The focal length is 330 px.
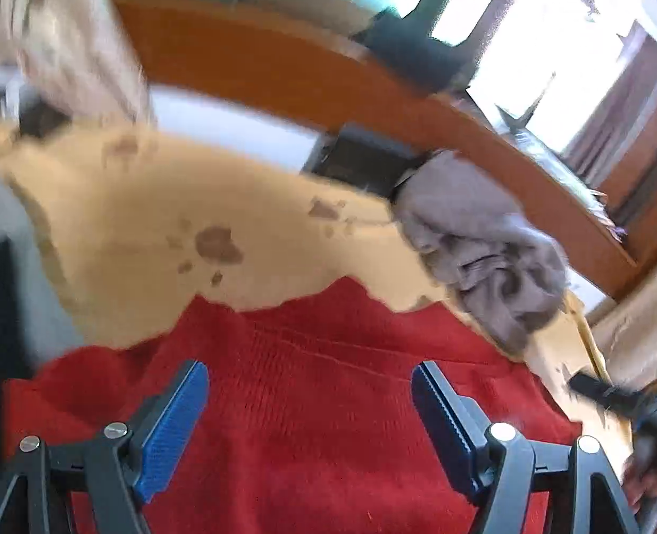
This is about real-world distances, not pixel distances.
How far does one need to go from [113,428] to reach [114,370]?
0.09 metres

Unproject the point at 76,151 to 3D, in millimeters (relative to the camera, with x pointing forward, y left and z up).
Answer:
(251, 259, 123)

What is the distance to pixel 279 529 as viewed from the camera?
11.8 centimetres

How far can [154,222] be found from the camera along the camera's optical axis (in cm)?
24.1

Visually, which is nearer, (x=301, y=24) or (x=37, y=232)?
(x=37, y=232)

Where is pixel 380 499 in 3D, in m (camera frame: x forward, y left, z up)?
(0.150, -0.031, -0.131)

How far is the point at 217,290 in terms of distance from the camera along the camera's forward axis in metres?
0.23

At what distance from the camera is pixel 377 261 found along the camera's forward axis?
1.102 ft

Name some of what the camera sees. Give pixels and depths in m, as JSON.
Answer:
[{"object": "wooden headboard", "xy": [278, 61], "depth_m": 0.297}, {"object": "red sweater", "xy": [305, 460], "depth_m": 0.154}]

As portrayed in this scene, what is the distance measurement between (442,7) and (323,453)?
54.3 centimetres

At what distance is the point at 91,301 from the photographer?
0.572ft

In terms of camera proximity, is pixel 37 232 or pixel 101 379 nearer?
pixel 101 379

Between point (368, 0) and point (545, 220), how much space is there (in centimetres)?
43.1

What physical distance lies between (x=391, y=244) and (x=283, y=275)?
0.496 feet

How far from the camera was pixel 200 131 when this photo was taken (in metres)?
0.35

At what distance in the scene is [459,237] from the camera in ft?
1.24

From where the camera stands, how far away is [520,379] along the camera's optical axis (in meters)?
0.28

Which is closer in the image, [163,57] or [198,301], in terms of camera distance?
[198,301]
